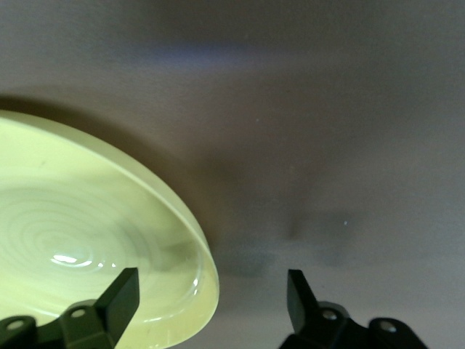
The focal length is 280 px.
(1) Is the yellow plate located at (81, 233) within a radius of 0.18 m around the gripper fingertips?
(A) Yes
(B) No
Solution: A
